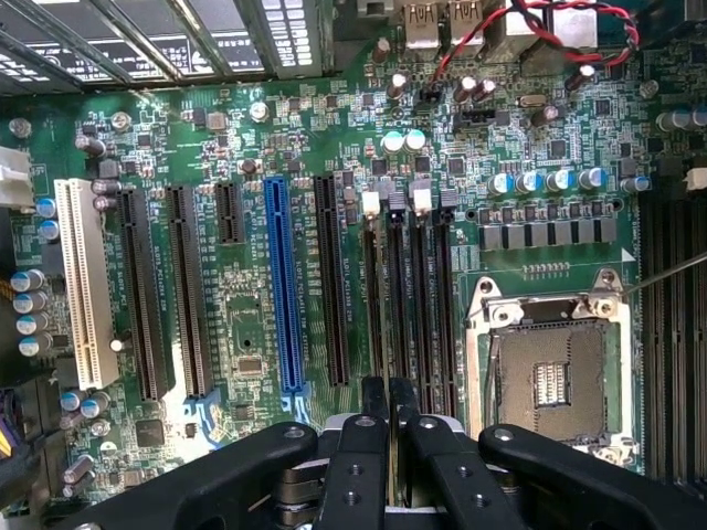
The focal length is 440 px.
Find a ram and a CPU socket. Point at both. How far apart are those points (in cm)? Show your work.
Ram: at (383, 326), depth: about 19.2 cm
CPU socket: at (549, 370), depth: about 19.7 cm
Offset across the image: about 7.9 cm
Depth offset = 19.7 - 19.2 = 0.5 cm
Total distance = sqrt(offset across the image^2 + depth offset^2) = sqrt(7.9^2 + 0.5^2) = 7.9 cm
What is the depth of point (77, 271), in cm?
17.5
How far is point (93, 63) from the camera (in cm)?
16.2
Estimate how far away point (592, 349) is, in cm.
19.7
